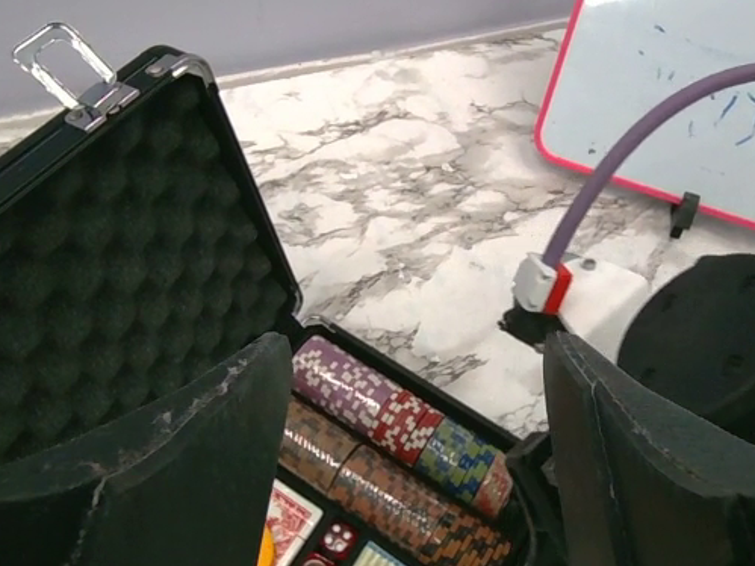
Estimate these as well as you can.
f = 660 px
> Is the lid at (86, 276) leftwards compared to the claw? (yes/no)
yes
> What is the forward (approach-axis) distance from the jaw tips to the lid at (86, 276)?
0.109 m
